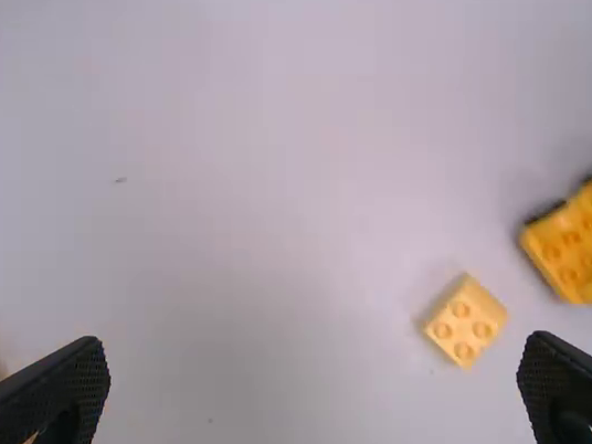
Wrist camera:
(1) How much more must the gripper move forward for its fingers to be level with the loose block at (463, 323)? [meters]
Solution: 0.122 meters.
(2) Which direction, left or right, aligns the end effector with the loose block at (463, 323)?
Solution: Right.
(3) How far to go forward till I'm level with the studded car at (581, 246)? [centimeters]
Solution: 14.7 centimeters.
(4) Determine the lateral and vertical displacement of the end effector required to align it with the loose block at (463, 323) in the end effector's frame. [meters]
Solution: Right: 0.086 meters / down: 0.100 meters.
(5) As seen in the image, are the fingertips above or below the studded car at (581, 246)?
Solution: Below.
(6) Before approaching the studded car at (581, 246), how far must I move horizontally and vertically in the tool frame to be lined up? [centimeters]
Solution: Right: 15.9 centimeters / down: 6.4 centimeters.
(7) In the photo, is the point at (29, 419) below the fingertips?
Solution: Yes.
